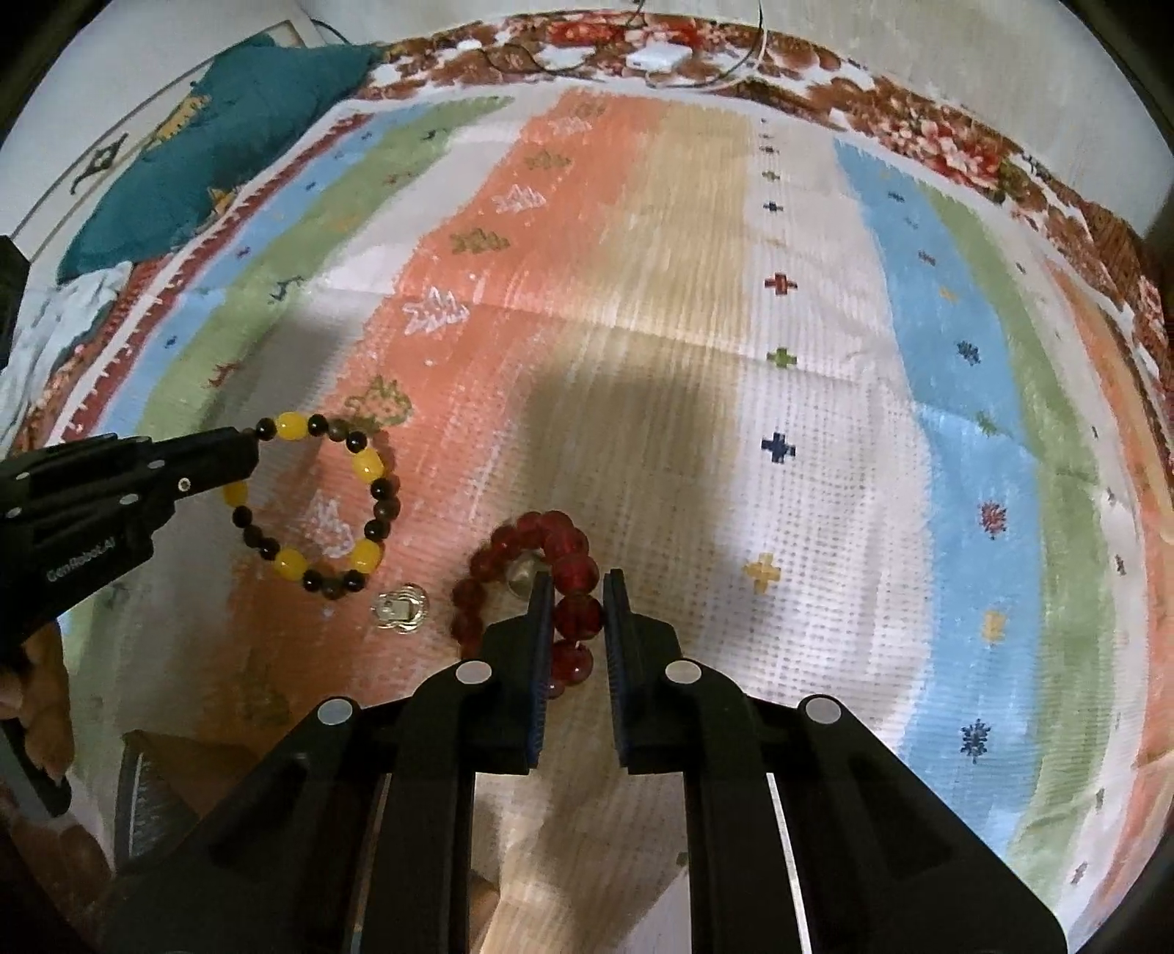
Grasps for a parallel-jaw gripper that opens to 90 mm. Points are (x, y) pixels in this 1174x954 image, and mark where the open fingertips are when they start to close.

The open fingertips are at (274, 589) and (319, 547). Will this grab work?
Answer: Yes

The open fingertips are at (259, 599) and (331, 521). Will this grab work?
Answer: Yes

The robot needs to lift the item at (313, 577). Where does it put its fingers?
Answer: [[259, 605], [336, 523]]

